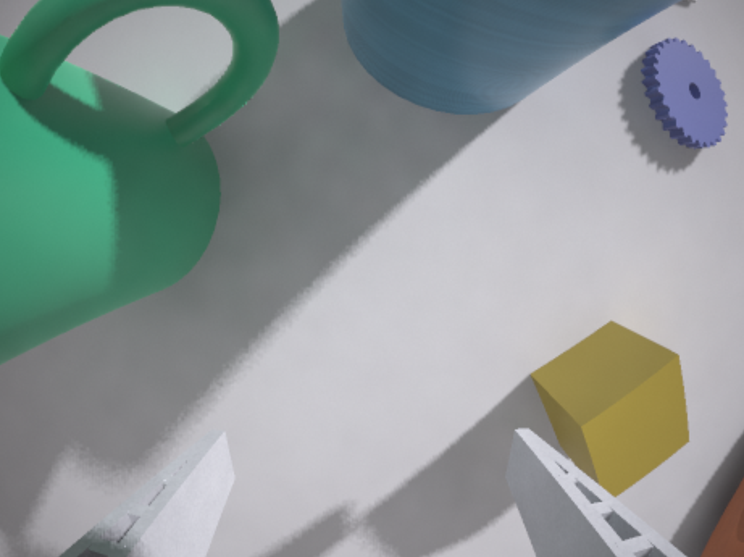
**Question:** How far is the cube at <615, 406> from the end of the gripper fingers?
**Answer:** 7.2 cm.

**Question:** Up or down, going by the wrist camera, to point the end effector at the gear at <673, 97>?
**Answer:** Up.

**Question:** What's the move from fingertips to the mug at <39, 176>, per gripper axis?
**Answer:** Left by 4.7 cm, up by 7.4 cm, back by 4.8 cm.

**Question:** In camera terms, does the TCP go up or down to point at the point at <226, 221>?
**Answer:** Up.

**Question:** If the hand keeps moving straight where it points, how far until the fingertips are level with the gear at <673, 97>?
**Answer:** 2.4 cm.

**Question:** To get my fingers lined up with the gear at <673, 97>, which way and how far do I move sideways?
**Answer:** Right by 11.4 cm.

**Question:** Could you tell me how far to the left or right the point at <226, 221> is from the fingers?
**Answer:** Left by 4.6 cm.

